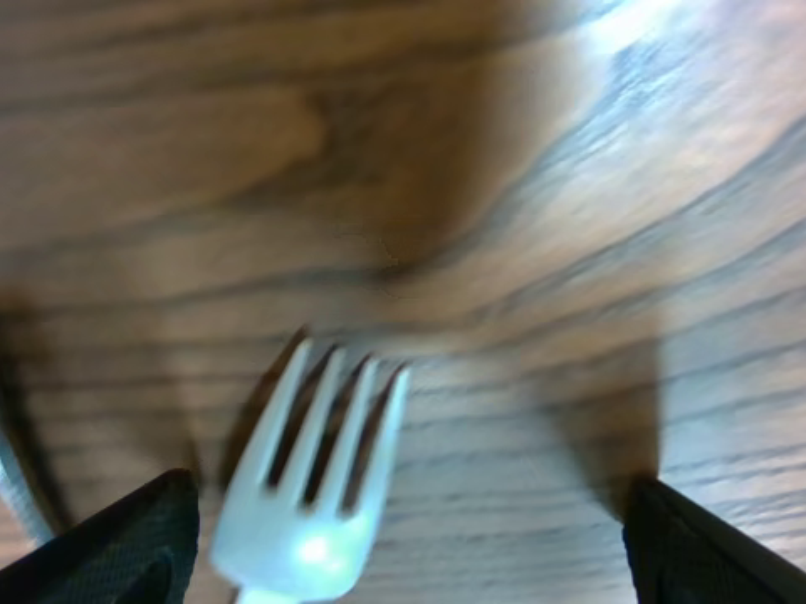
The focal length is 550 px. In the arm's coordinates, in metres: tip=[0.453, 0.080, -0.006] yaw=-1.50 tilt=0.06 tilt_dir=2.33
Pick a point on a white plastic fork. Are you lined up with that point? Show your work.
White plastic fork: at (291, 546)
Going straight down, the gripper lands at: (410, 488)
Error right in the image ~ -0.019 m
Error up in the image ~ -0.003 m
Image right, in the arm's axes = (cos(yaw), sin(yaw)) = (cos(-1.50), sin(-1.50)) = (0.071, -0.997)
Image up, in the arm's axes = (-sin(yaw), cos(yaw)) = (0.997, 0.071)
Move = error right * image right + error up * image up = -0.019 * (0.071, -0.997) + (-0.003) * (0.997, 0.071) = (-0.004, 0.019) m
New position = tip + move = (0.453, 0.080) + (-0.004, 0.019) = (0.449, 0.099) m
Length of the move = sqrt((-0.004)**2 + 0.019**2) = 0.019 m
Lined up (within 0.02 m)? 0.019 < 0.02, so yes
